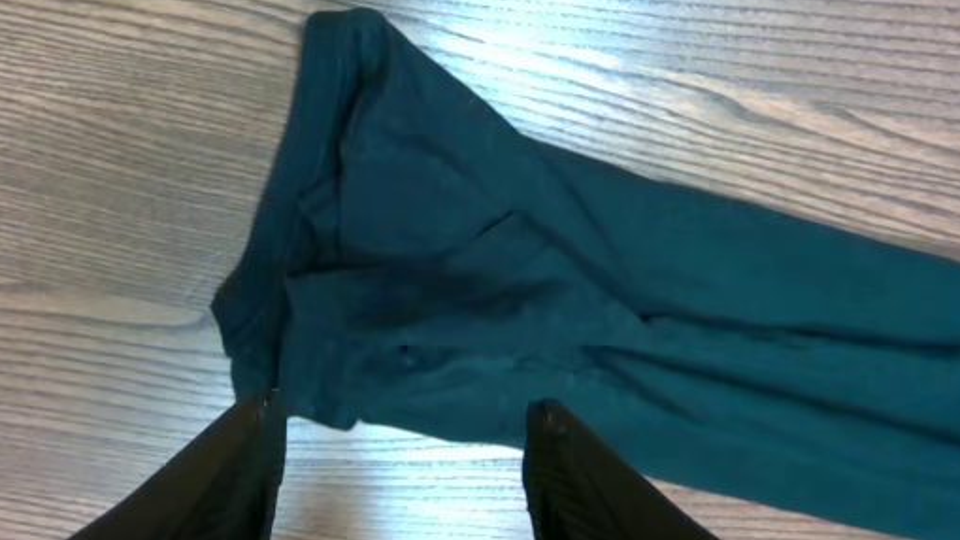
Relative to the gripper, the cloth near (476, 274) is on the right.
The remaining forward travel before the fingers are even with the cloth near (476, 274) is 18.7 centimetres.
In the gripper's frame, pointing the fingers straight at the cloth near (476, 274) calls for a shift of 3.3 centimetres right and 9.3 centimetres down.
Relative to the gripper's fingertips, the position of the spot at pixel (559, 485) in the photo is lower.
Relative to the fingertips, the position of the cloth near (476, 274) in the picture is higher.
